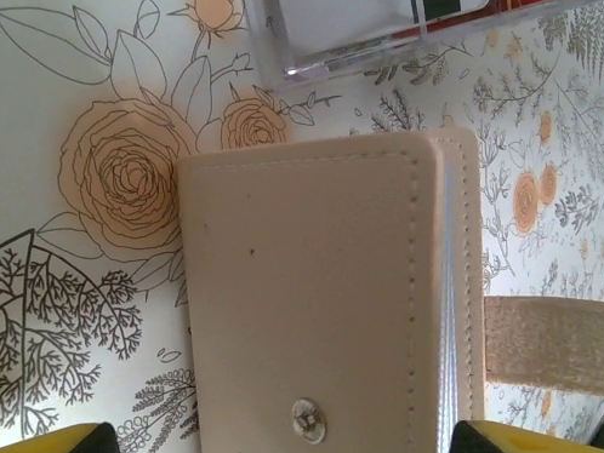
Prompt: Is the gripper's horizontal pixel coordinate smaller or larger than the tan strap at pixel [574, 348]'s, when x is measured from the right edge of the camera image?
[A] smaller [B] larger
Response: B

Prompt: If you guide a person facing the camera toward the tan strap at pixel [574, 348] by clock directions, with 12 straight ahead, is it closer to 9 o'clock or 3 o'clock?
[A] 3 o'clock [B] 9 o'clock
Response: B

